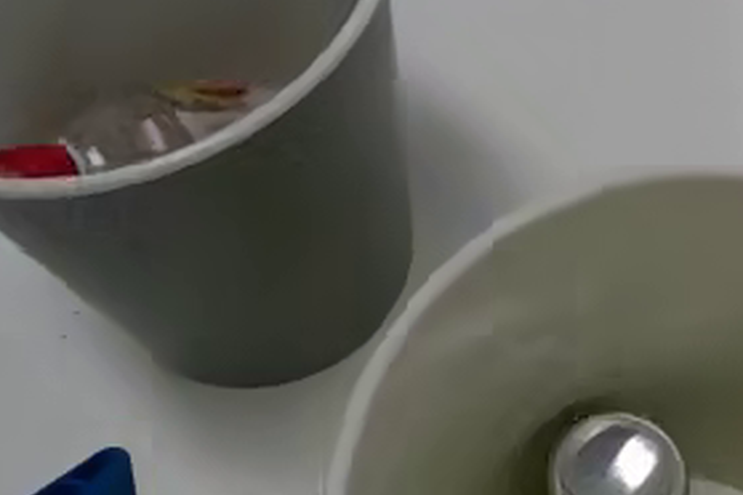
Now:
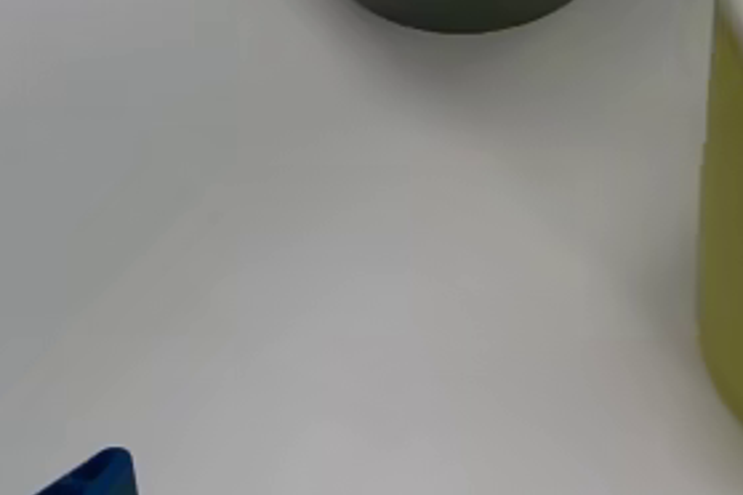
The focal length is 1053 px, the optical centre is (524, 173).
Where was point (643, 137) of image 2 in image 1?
hidden
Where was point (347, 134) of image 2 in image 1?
out of view
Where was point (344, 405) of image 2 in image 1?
out of view
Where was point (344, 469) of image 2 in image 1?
out of view
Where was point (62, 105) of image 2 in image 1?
out of view
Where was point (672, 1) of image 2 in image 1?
hidden
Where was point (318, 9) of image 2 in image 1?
[135, 372]
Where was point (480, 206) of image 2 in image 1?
out of view
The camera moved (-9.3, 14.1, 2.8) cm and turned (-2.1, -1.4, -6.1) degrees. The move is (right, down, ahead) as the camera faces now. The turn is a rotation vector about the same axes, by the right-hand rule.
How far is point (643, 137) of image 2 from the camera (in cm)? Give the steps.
Match in image 1: hidden, so can't triangulate
Estimated depth ≈ 47.1 cm
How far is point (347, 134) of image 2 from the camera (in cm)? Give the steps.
Match in image 1: out of view, so can't triangulate
Estimated depth ≈ 47.3 cm
